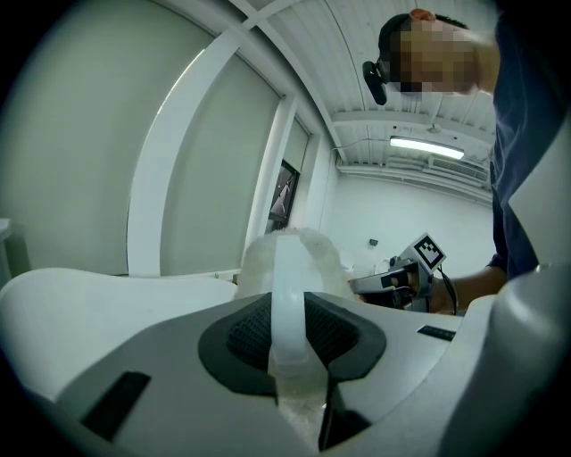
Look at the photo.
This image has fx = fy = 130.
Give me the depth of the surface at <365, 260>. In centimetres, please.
269.8 centimetres
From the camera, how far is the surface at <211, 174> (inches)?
36.0 inches
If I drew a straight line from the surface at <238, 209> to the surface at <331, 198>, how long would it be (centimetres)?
221.3 centimetres
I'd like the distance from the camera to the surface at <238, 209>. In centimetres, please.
121.6 centimetres
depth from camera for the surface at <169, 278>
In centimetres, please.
68.3 centimetres
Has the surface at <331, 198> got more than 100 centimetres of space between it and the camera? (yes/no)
Yes
